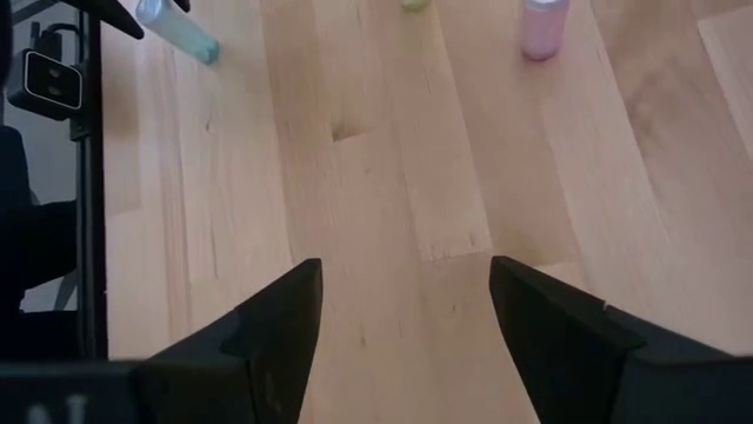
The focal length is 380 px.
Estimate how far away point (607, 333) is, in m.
0.064
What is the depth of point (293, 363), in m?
0.079
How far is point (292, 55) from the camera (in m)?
0.306
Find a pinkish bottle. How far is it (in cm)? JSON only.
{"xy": [545, 31], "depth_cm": 21.5}
